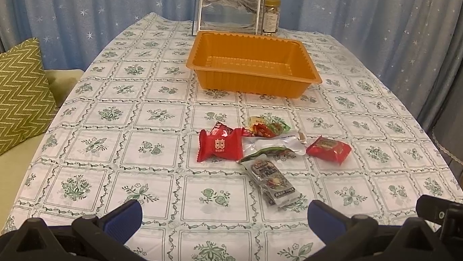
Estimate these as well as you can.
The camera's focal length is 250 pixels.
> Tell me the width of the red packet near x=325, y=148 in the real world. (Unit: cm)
around 3 centimetres
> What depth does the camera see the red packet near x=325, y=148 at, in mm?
around 373 millimetres
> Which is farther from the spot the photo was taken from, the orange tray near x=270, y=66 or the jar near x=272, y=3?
the jar
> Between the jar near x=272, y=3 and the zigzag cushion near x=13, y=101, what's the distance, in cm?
around 102 centimetres
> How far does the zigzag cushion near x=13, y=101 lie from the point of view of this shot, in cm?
around 71 centimetres
